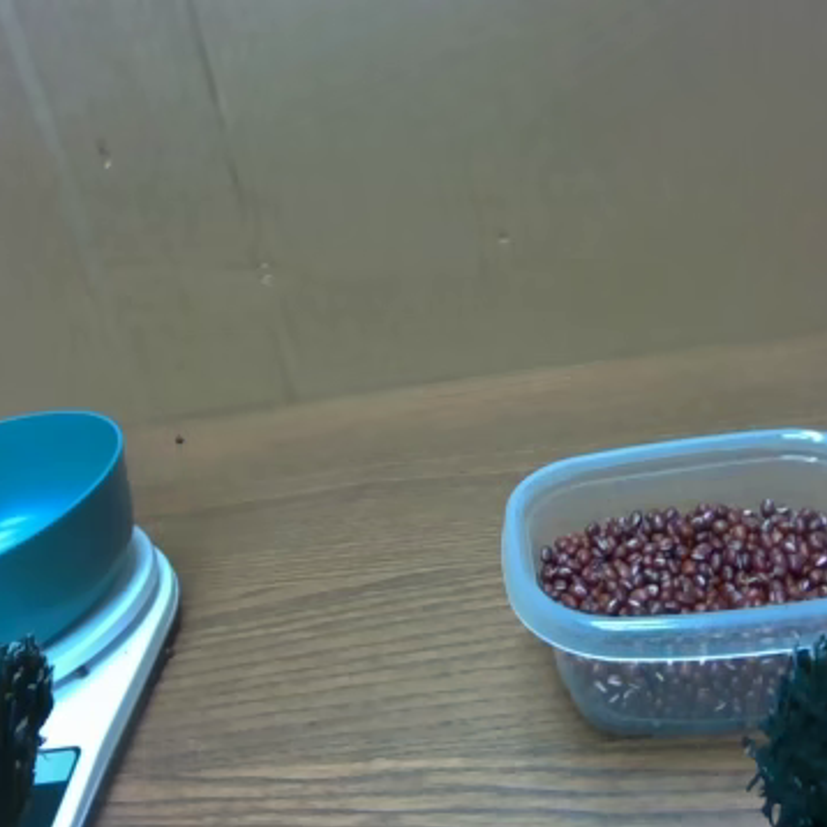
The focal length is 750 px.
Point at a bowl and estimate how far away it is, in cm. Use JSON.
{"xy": [666, 673], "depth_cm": 25.4}
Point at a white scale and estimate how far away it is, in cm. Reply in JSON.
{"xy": [102, 654], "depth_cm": 35.4}
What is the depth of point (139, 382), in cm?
65.0
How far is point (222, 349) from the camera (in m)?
0.633
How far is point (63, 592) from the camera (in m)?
0.335
